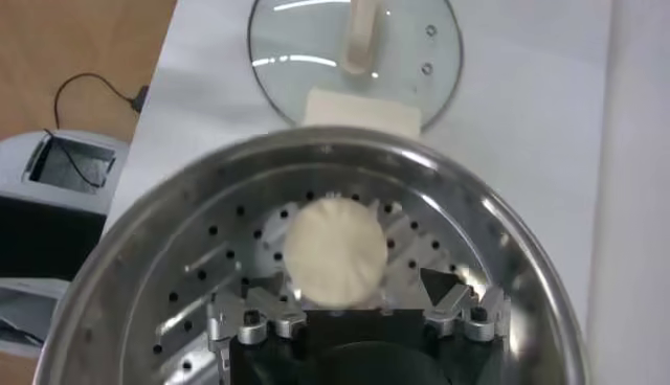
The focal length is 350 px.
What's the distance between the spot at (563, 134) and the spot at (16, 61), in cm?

Around 158 centimetres, point to point.

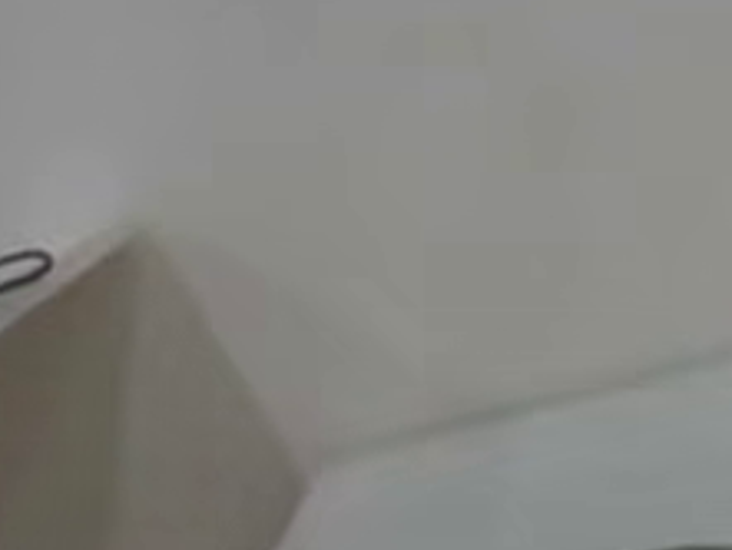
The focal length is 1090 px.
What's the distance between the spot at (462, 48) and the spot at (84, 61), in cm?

Around 24 centimetres, point to point.

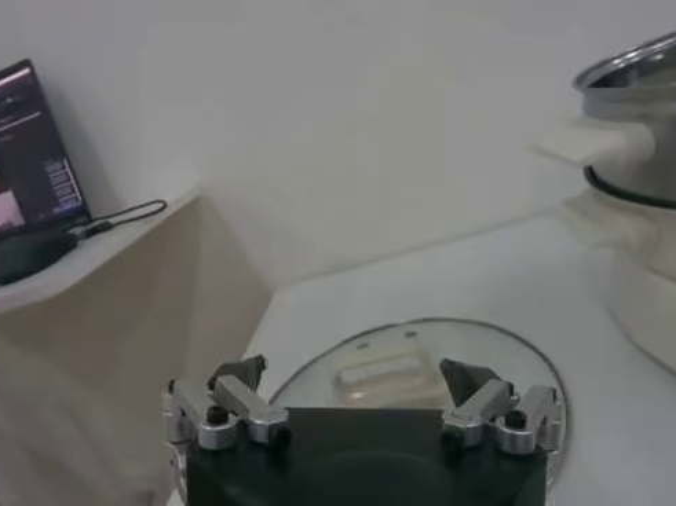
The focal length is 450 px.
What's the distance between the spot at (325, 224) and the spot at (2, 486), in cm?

Around 78 centimetres, point to point.

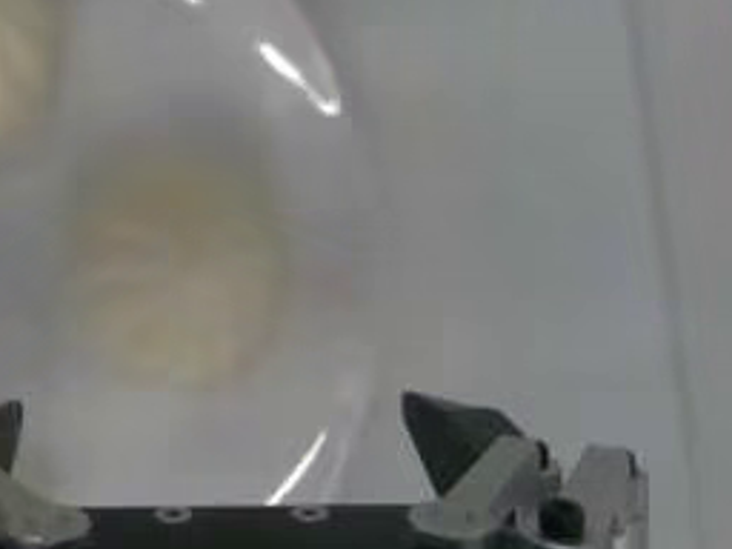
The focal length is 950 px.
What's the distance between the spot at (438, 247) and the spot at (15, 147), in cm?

Around 17 centimetres, point to point.

